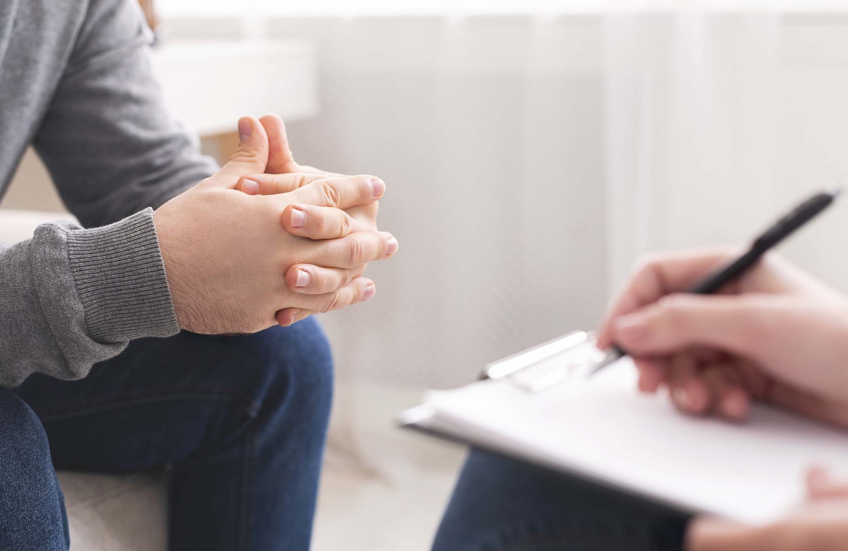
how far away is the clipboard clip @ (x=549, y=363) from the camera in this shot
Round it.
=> 63 centimetres
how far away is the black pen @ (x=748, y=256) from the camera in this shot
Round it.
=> 64 centimetres
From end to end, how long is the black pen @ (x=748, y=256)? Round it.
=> 16 centimetres
